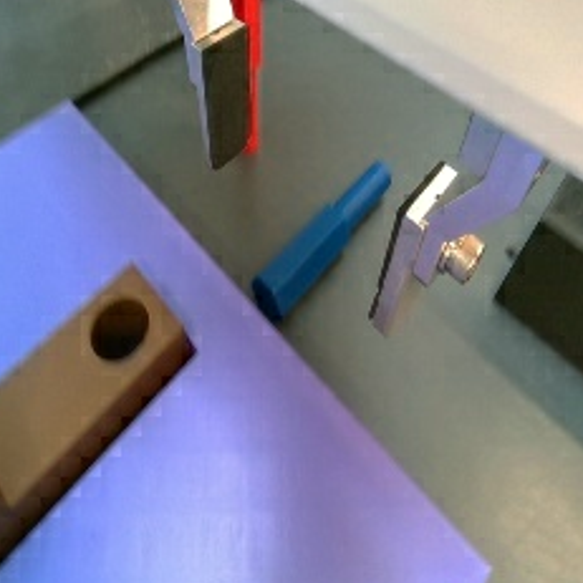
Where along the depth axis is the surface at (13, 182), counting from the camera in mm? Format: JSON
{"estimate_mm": 169}

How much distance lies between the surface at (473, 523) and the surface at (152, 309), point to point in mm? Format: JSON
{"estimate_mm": 146}

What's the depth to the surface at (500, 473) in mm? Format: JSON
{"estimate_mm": 177}

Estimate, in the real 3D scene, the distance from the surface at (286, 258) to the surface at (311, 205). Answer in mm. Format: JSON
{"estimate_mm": 55}

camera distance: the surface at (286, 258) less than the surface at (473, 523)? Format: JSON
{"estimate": false}

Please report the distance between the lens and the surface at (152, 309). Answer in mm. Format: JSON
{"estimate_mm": 132}

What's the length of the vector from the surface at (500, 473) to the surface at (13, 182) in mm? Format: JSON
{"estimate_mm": 237}

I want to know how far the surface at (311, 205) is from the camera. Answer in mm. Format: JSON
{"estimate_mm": 246}

